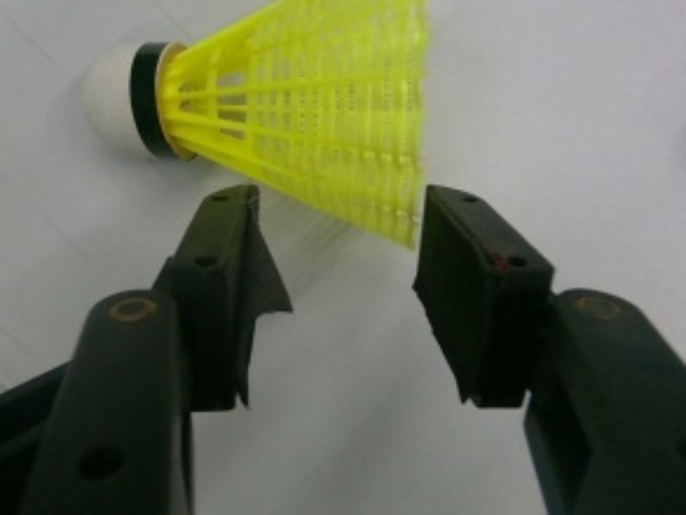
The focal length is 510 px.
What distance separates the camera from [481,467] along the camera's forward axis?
5.99 inches

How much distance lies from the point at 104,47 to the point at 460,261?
105 millimetres

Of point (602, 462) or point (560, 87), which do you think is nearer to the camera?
point (602, 462)

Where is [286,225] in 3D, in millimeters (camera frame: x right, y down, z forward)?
(-15, -9, 138)

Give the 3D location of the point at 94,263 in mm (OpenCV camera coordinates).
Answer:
(-65, 2, 130)

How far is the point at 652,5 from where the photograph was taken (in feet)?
0.50

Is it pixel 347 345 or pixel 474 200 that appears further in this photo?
pixel 347 345

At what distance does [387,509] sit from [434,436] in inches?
0.99

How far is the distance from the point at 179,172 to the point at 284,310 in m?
0.05

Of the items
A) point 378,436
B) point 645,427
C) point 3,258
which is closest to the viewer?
point 645,427

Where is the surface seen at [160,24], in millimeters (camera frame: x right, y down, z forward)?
(-47, -60, 129)

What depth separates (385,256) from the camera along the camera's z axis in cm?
14.3

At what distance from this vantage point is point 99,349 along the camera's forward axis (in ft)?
0.21

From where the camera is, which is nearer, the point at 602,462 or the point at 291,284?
the point at 602,462

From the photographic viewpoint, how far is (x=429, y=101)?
14.3 centimetres

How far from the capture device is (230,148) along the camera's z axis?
0.355 ft

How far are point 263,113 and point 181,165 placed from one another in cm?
3.8

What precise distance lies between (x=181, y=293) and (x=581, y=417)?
0.186ft

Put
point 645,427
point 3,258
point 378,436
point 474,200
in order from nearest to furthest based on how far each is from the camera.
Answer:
point 645,427 → point 474,200 → point 3,258 → point 378,436

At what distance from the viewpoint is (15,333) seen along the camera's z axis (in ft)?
0.42

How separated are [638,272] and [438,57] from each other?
3.45 inches

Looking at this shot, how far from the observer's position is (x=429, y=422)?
0.15m

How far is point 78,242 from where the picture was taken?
0.422 feet
